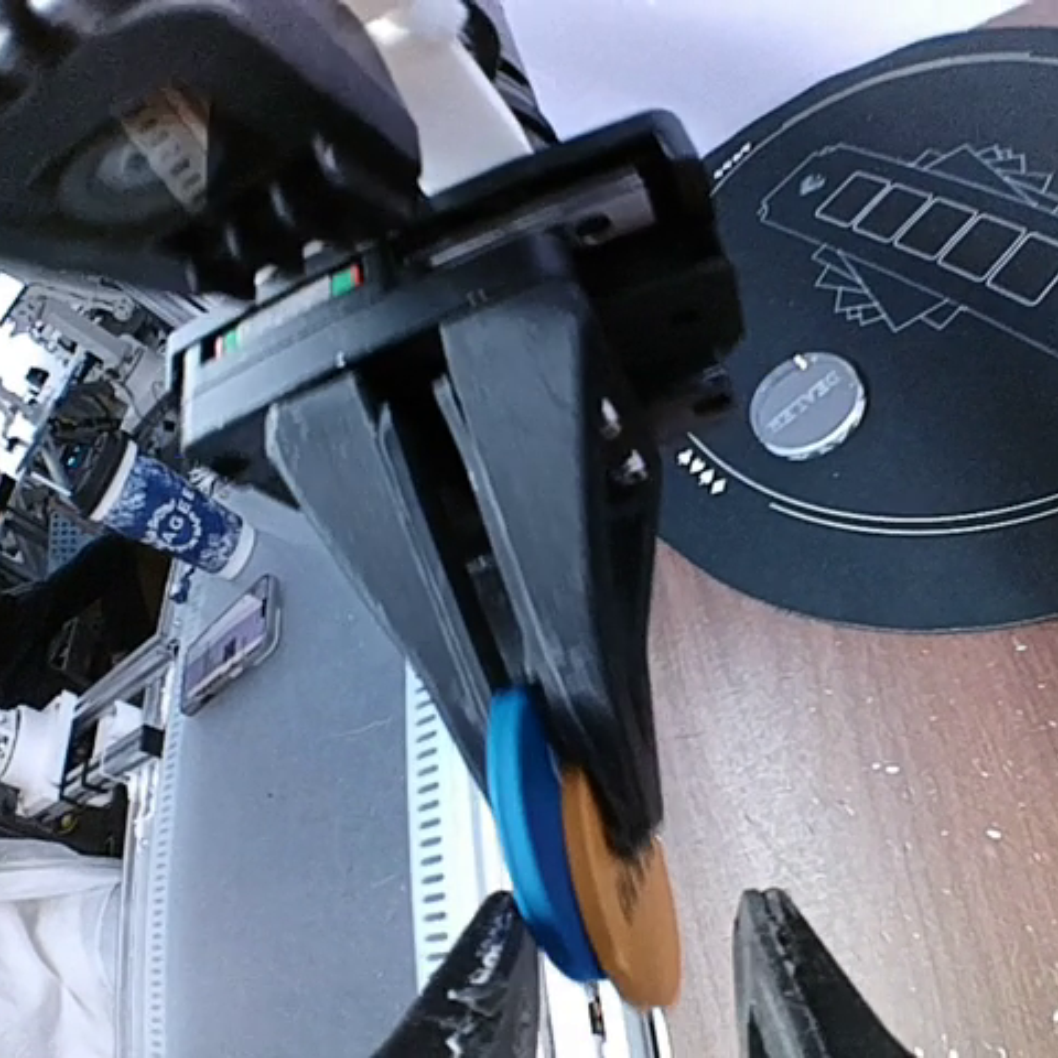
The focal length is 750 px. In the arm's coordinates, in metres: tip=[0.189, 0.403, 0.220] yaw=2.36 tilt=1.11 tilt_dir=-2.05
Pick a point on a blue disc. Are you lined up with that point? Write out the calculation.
Blue disc: at (523, 827)
Spot straight below the gripper: (637, 925)
Error right in the picture: about -0.004 m
Error up in the picture: about 0.011 m
Picture right, in the arm's axes = (cos(yaw), sin(yaw)) = (cos(2.36), sin(2.36)) = (-0.710, 0.704)
Picture up, in the arm's axes = (-sin(yaw), cos(yaw)) = (-0.704, -0.710)
Move = error right * picture right + error up * picture up = -0.004 * (-0.710, 0.704) + 0.011 * (-0.704, -0.710) = (-0.005, -0.011) m
Target = tip + move = (0.189, 0.403) + (-0.005, -0.011) = (0.184, 0.392) m
Length of the move = sqrt((-0.005)^2 + (-0.011)^2) = 0.012 m
Lined up (within 0.02 m)? 0.012 < 0.02, so yes
